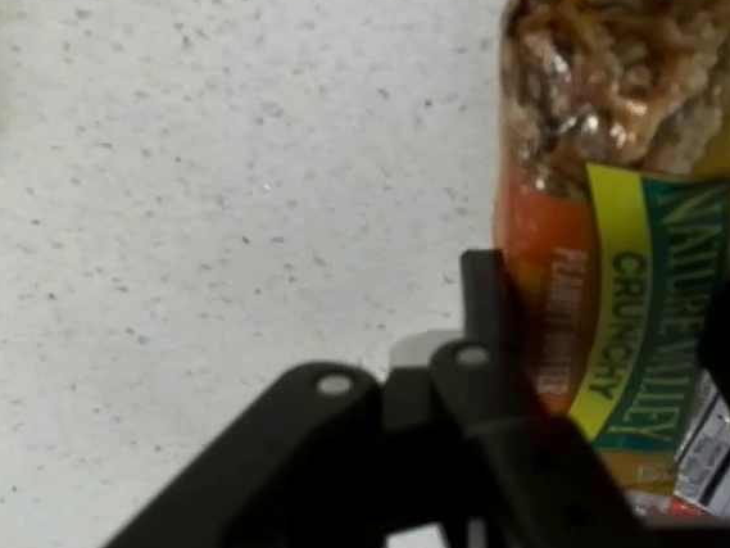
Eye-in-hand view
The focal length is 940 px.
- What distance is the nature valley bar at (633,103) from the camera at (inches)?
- 5.0 in
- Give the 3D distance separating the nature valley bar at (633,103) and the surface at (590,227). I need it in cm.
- 2.1 cm
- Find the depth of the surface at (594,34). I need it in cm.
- 12.5 cm
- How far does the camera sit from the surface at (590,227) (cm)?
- 14.0 cm
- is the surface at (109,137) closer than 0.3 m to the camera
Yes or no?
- yes
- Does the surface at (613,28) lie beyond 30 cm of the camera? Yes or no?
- no
